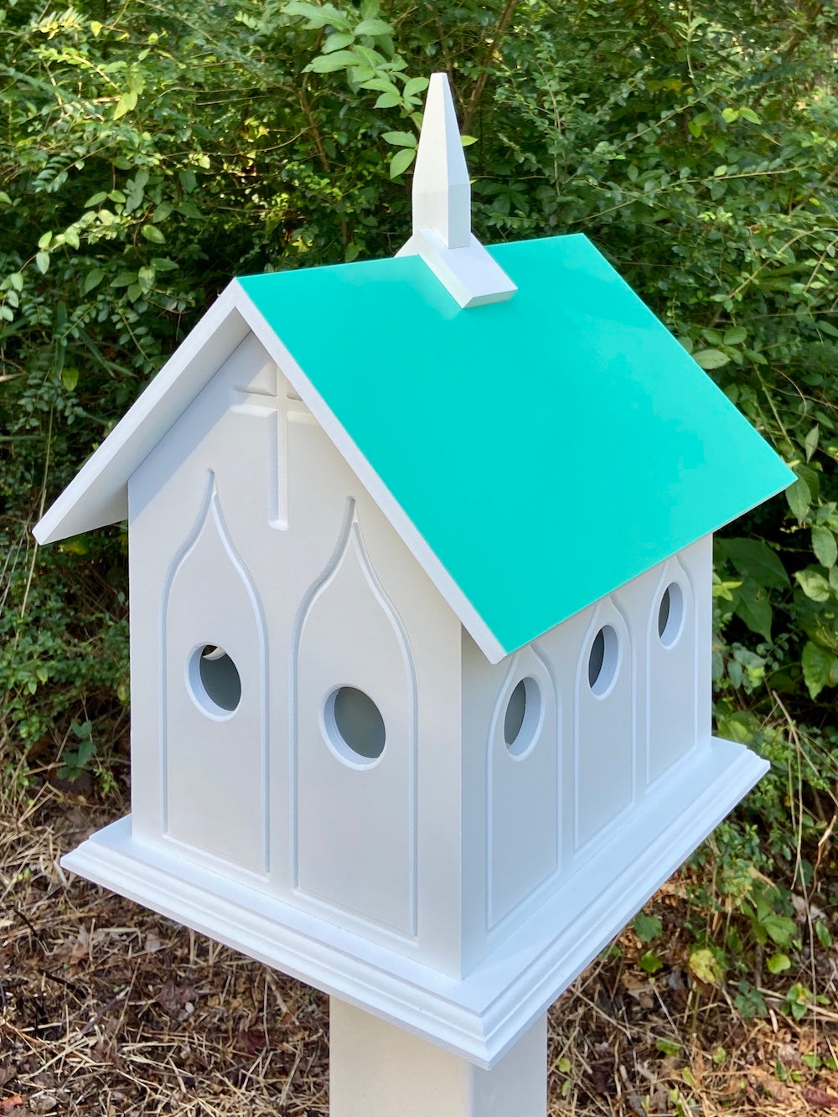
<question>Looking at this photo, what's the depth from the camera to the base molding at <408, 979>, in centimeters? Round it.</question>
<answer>94cm</answer>
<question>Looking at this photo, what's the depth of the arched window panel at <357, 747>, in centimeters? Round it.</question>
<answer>99cm</answer>
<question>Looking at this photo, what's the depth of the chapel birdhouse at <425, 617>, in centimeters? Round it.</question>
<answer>91cm</answer>
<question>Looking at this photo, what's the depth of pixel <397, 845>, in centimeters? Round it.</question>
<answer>95cm</answer>
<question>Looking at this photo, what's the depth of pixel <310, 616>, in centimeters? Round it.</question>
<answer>96cm</answer>
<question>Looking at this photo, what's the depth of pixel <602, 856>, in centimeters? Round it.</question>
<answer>105cm</answer>
